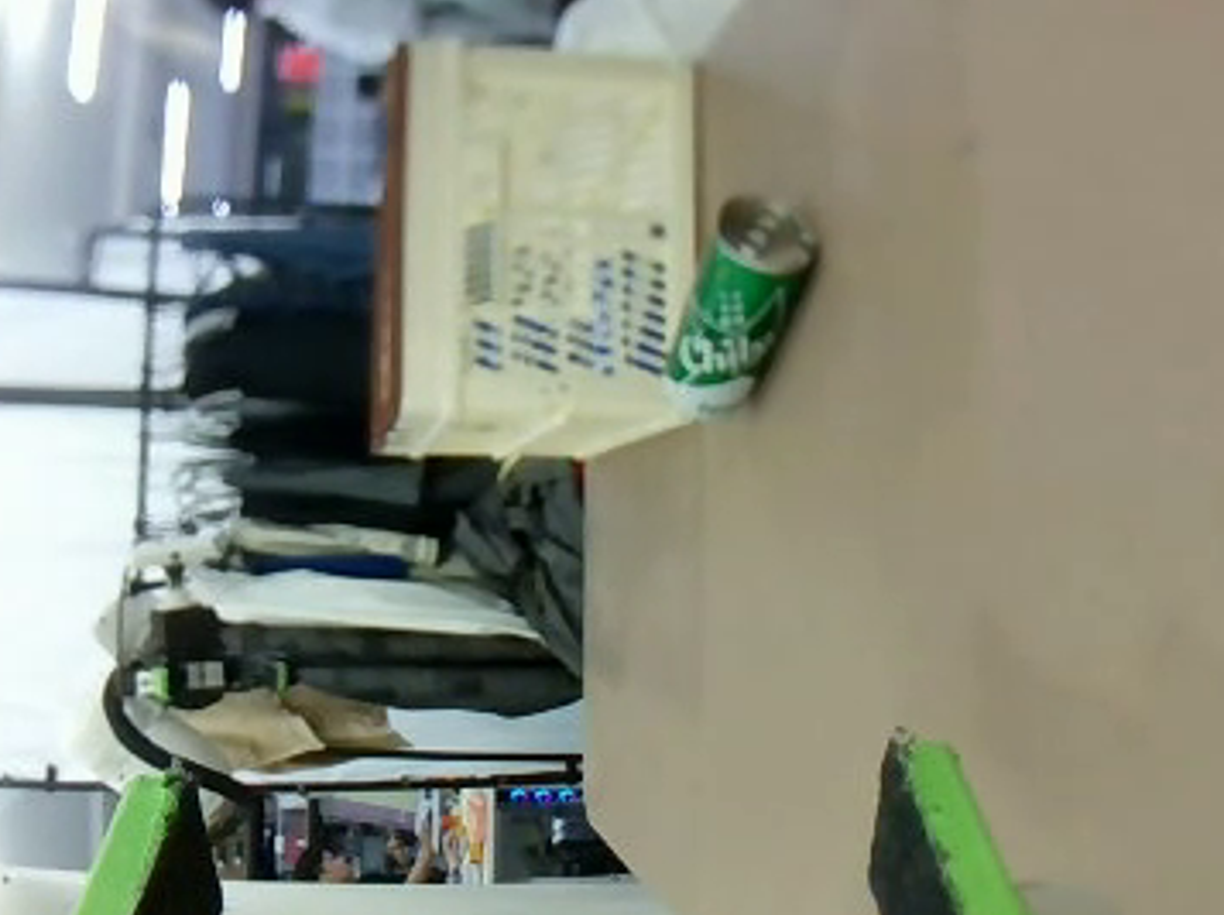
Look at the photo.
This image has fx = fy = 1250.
To grasp the can at (752, 282), what opening width is needed, in meters?
=> 0.051 meters
Work out which of the can at (752, 282) and the basket is closer to the camera.
=> the can
